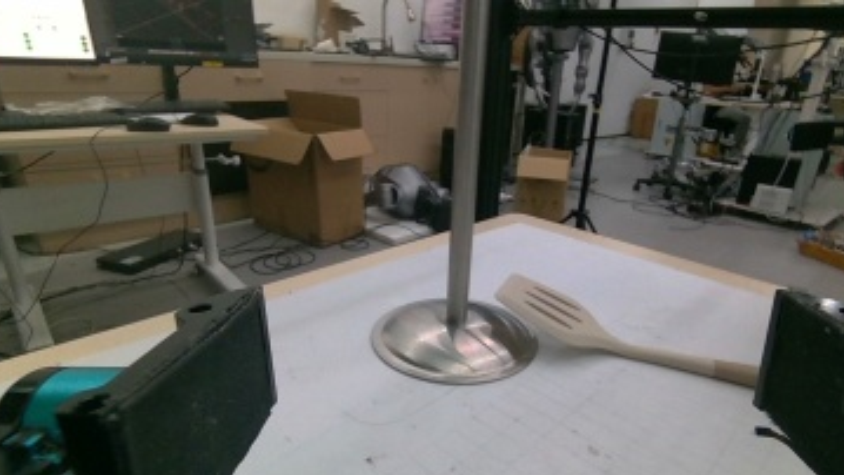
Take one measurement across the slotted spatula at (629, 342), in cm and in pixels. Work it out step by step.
Physical span ≈ 21.7 cm
Edge pixels: (497, 291), (734, 383)
Apparent span = sqrt((734 - 497)^2 + (383 - 291)^2) = 254 px
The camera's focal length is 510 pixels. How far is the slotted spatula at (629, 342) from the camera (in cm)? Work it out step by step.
Distance from the camera = focal length * physical span / apparent span = 510 * 21.7 / 254 = 43.6 cm
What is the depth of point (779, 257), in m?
2.640
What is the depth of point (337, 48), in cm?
279.6
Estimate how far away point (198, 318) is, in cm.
7.5
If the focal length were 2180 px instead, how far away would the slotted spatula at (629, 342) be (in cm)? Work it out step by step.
Distance from the camera = focal length * physical span / apparent span = 2180 * 21.7 / 254 = 186.2 cm
